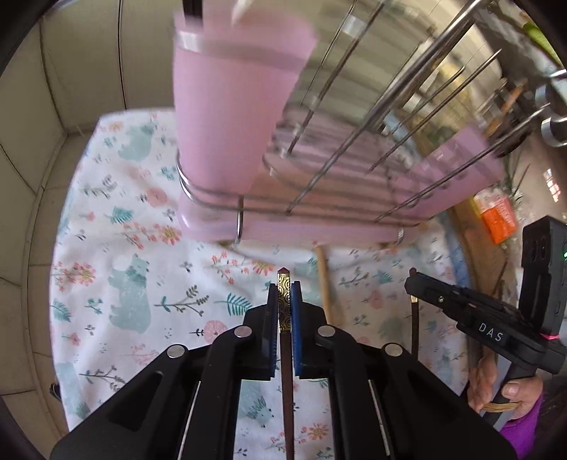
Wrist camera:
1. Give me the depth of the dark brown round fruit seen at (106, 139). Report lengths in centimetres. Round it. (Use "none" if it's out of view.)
none
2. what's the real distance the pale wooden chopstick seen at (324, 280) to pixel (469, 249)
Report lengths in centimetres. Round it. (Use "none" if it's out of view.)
30
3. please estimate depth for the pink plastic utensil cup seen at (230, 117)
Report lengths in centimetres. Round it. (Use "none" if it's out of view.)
8
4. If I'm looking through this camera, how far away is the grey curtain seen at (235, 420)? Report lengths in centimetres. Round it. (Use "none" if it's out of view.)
none
